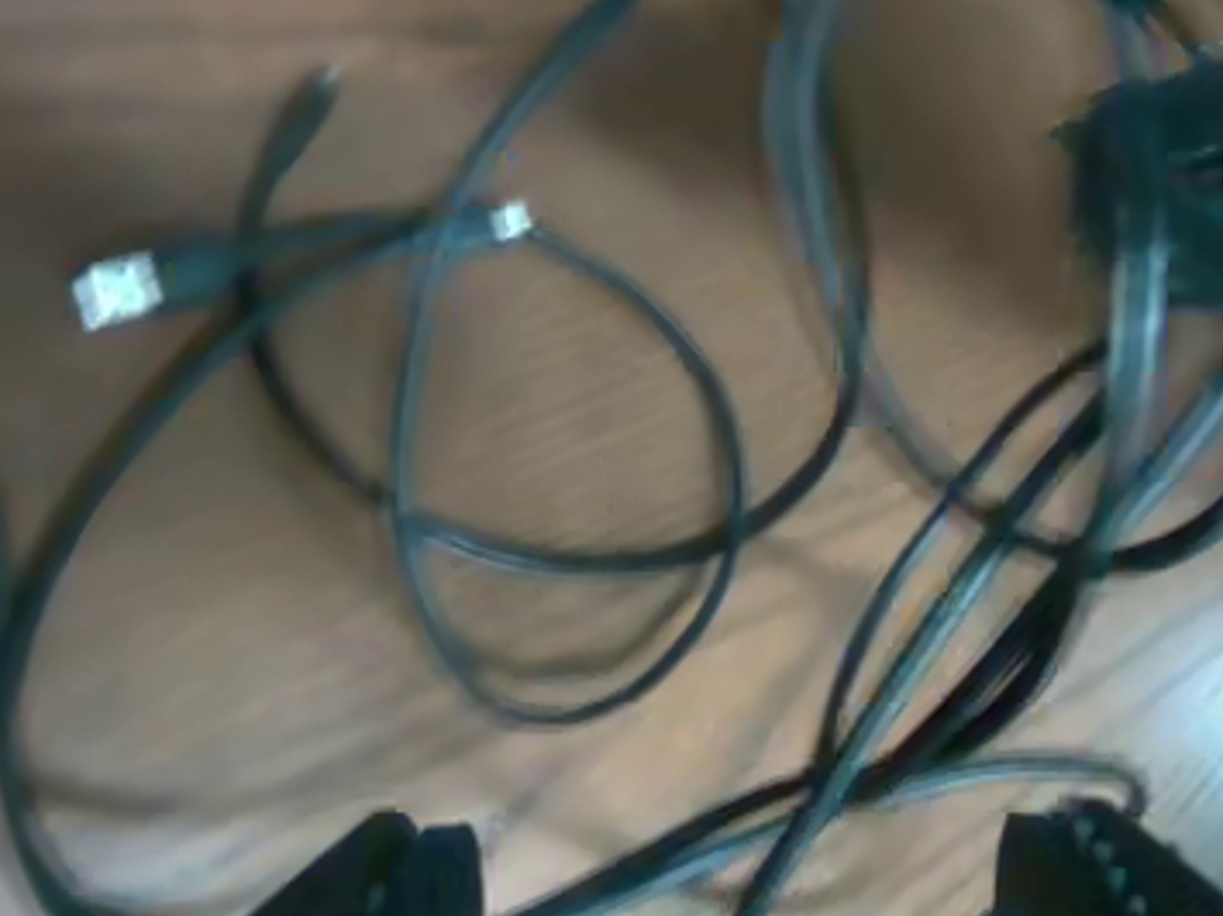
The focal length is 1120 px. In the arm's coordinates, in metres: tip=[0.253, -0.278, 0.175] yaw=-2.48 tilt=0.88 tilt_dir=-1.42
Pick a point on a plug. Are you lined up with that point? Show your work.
Plug: pixel (125, 287)
Going straight down, the gripper lands at: (311, 796)
Gap right in the picture ≈ -0.052 m
Gap up in the picture ≈ 0.109 m
Picture right, in the arm's axes = (cos(yaw), sin(yaw)) = (cos(-2.48), sin(-2.48)) = (-0.789, -0.614)
Picture up, in the arm's axes = (-sin(yaw), cos(yaw)) = (0.614, -0.789)
Move = gap right × picture right + gap up × picture up = -0.052 × (-0.789, -0.614) + 0.109 × (0.614, -0.789) = (0.108, -0.054) m
New position = tip + move = (0.253, -0.278) + (0.108, -0.054) = (0.361, -0.332) m
Distance to move = √(0.108² + (-0.054)²) = 0.121 m
Lined up (within 0.02 m)? 0.121 ≥ 0.02, so no
